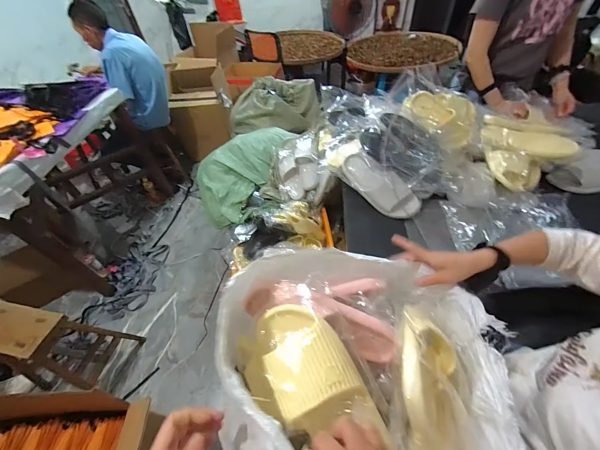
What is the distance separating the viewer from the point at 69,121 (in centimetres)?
119.5

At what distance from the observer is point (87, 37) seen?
1402 millimetres

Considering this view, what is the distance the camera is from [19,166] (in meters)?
1.01

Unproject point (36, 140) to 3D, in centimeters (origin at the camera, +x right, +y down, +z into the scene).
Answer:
(-112.7, -36.4, 110.9)

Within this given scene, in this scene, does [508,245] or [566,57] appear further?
[566,57]

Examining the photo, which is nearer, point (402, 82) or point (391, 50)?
point (402, 82)

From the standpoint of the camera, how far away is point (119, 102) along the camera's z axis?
1521 millimetres

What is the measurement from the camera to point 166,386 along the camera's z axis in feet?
4.01

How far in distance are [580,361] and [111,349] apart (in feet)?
5.11

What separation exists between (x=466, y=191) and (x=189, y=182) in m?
1.89

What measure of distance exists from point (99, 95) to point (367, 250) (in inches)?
61.68

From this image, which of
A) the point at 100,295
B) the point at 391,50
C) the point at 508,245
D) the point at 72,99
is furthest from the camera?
the point at 391,50

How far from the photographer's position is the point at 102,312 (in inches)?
55.30

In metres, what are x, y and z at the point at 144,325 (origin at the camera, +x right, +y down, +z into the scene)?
(-0.800, 0.519, 1.331)

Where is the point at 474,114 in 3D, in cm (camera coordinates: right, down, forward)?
(57.9, -36.7, 85.7)

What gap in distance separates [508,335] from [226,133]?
2099 mm

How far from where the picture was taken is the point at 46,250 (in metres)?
1.28

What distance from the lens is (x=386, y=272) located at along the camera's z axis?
0.48 metres

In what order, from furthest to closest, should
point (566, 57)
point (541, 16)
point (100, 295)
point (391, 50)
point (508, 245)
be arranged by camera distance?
1. point (391, 50)
2. point (100, 295)
3. point (566, 57)
4. point (541, 16)
5. point (508, 245)

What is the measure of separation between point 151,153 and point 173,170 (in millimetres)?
184

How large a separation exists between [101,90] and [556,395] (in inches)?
78.78

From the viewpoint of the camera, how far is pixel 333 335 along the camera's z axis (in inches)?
14.43

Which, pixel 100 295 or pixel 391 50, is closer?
pixel 100 295
